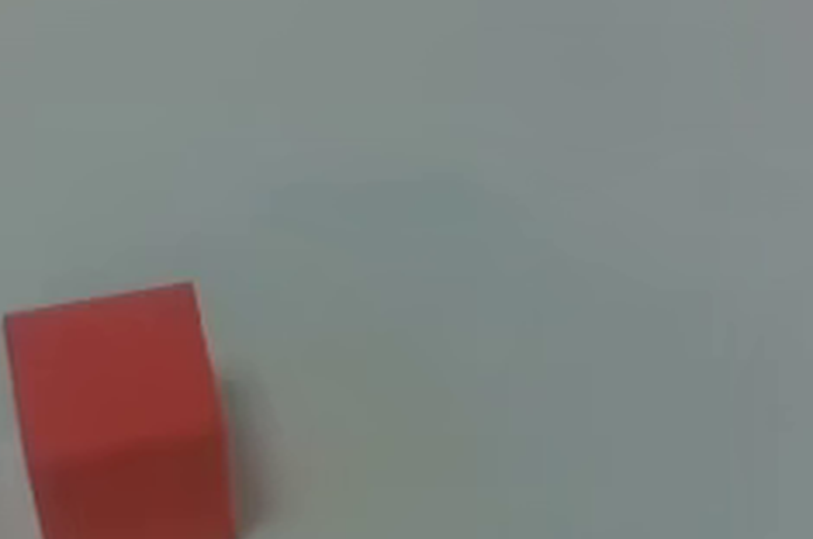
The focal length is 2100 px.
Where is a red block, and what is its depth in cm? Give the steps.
Location: (122, 412)
Endpoints: (26, 447), (223, 410)
Apparent span = √((223 − 26)² + (447 − 410)²) = 200 px
Physical span ≈ 4.0 cm
Distance = focal length × physical span / apparent span = 2100 × 4.0 / 200 = 42.0 cm
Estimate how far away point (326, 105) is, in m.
0.547
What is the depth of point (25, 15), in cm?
57.5
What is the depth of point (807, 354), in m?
0.487
